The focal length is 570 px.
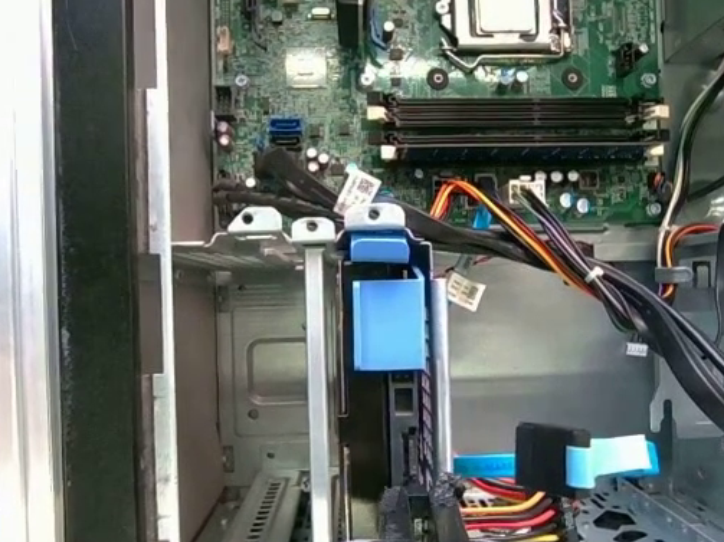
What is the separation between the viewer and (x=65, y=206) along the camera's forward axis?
147 mm

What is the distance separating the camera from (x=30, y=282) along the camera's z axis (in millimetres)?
320

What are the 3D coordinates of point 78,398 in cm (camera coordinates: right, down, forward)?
(-7.2, 3.2, 14.5)

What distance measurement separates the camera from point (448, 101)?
0.998 feet

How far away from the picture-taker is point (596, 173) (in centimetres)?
30.6

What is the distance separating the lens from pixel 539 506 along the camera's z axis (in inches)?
6.63

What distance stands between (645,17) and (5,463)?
0.436m

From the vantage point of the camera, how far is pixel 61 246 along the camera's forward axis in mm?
147

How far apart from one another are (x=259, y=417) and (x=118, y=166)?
19.8 centimetres

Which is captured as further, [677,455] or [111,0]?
[677,455]

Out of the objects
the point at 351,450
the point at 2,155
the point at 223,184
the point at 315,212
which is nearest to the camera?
the point at 351,450

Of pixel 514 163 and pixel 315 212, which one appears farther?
pixel 514 163

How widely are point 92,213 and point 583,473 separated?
0.131 m

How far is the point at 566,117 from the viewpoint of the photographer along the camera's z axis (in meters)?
0.305

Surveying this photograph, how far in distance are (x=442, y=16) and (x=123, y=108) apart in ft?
0.716

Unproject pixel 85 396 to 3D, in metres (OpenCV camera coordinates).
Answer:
(-0.070, 0.032, 0.145)

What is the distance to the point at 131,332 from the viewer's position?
0.147 metres
